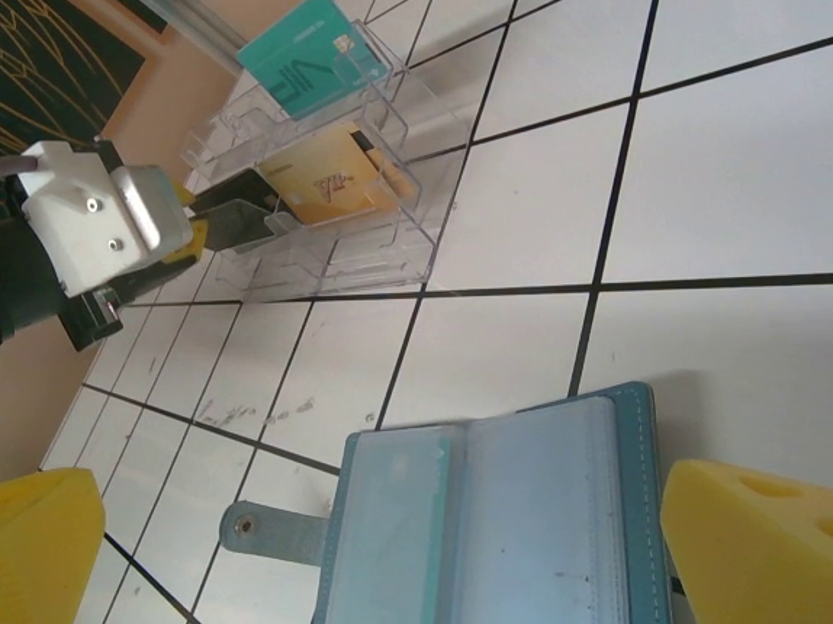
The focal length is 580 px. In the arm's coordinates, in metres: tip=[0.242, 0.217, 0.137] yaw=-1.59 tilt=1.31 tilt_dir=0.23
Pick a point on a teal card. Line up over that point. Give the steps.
Teal card: pixel (312, 60)
Spot straight below the gripper: (662, 611)
Gap right in the picture ≈ -0.063 m
Gap up in the picture ≈ 0.269 m
Picture right, in the arm's axes = (cos(yaw), sin(yaw)) = (cos(-1.59), sin(-1.59)) = (-0.019, -1.000)
Picture up, in the arm's axes = (-sin(yaw), cos(yaw)) = (1.000, -0.019)
Move = gap right × picture right + gap up × picture up = -0.063 × (-0.019, -1.000) + 0.269 × (1.000, -0.019) = (0.270, 0.058) m
Goal = tip + move = (0.242, 0.217) + (0.270, 0.058) = (0.512, 0.275) m
Distance to move = √(0.270² + 0.058²) = 0.276 m
Lined up already (within 0.02 m)? 0.276 ≥ 0.02, so no
